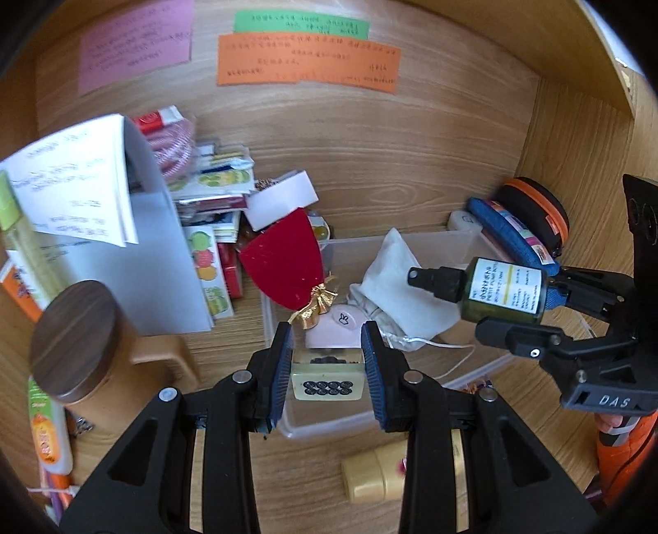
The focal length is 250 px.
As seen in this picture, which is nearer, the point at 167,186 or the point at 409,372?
the point at 409,372

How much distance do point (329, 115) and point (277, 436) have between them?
323 mm

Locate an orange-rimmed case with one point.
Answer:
[535, 206]

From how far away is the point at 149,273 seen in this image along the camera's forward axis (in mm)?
174

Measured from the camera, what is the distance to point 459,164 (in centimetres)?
34.9

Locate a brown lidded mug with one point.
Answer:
(78, 329)

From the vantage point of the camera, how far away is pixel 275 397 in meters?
0.074

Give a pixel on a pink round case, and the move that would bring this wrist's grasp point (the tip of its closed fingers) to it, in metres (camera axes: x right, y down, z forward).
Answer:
[337, 329], offset (0.007, 0.015, 0.068)

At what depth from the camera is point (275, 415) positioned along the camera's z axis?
0.228 feet

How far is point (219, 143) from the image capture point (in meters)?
0.236

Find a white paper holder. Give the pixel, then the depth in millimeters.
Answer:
[165, 263], 174 millimeters

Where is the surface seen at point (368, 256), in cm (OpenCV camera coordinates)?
(3.9, -1.0, 25.3)

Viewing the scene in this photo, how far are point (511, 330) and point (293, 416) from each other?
0.556 feet

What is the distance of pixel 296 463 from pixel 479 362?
203 mm

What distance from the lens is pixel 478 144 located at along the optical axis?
1.083ft

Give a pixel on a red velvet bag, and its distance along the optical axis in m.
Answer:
(286, 267), 0.186 m

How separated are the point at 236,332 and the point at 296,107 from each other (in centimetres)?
24.7

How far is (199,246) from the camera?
0.614ft

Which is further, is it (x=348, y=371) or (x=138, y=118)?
(x=138, y=118)

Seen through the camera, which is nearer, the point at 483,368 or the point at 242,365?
the point at 483,368

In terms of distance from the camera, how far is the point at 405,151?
312 millimetres

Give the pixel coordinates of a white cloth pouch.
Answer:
(405, 288)

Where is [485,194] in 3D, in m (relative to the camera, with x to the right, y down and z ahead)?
(0.299, -0.138, 0.407)
